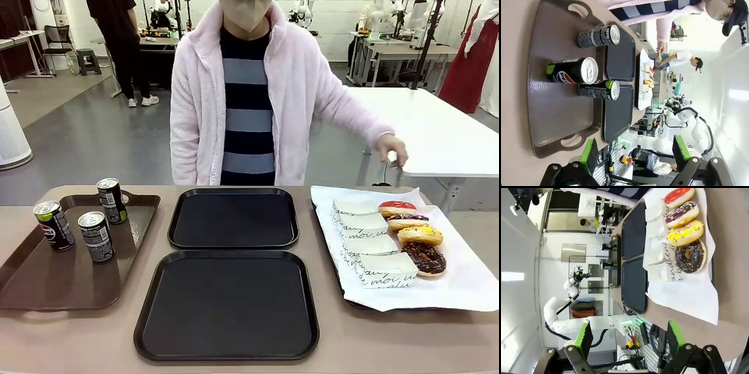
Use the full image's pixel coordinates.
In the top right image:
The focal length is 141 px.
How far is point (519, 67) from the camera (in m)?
0.243
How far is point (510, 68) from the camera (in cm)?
22.0
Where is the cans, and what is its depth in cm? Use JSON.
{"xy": [574, 71], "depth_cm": 26.9}
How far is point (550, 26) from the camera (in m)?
0.298
